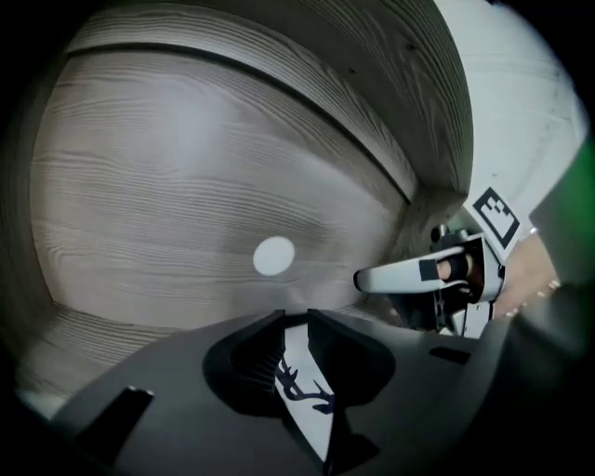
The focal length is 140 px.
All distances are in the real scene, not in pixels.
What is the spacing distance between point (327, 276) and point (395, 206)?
0.680ft

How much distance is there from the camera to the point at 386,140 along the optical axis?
159 millimetres

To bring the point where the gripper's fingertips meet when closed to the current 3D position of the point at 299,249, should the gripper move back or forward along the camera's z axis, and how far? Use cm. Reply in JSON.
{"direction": "forward", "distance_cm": 6.0}

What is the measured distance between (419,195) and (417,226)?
0.076 m

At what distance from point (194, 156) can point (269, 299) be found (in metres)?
0.173

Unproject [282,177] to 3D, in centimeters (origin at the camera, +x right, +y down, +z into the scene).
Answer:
(-1.5, -6.0, 12.9)

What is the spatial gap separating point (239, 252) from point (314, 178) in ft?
0.365

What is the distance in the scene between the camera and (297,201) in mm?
146

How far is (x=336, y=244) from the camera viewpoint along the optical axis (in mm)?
200

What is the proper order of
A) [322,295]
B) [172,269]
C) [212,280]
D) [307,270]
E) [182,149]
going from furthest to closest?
[322,295]
[307,270]
[212,280]
[172,269]
[182,149]

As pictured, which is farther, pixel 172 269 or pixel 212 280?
pixel 212 280

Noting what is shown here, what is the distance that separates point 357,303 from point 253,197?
33.4 cm

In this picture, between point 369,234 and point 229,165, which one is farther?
point 369,234

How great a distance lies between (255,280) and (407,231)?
34.1 cm

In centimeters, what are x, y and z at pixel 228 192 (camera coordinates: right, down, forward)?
(-5.9, -3.9, 11.0)

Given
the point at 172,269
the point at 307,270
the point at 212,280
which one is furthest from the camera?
the point at 307,270

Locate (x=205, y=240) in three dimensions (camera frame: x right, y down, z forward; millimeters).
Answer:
(-82, 1, 114)

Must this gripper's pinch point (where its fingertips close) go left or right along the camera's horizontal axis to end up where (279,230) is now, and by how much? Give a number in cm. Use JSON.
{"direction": "left", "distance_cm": 2.7}

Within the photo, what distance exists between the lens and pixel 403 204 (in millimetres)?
277

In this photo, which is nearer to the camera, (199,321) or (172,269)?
(172,269)

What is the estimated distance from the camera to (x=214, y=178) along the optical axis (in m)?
0.100

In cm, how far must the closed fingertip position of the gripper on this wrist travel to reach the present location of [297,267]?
7.0

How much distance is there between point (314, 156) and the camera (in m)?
0.136

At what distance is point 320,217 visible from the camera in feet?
0.551

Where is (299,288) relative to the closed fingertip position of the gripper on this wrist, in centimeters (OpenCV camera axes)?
(-0.5, 1.8, 8.4)

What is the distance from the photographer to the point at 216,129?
0.283 feet

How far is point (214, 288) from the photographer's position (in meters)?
0.132
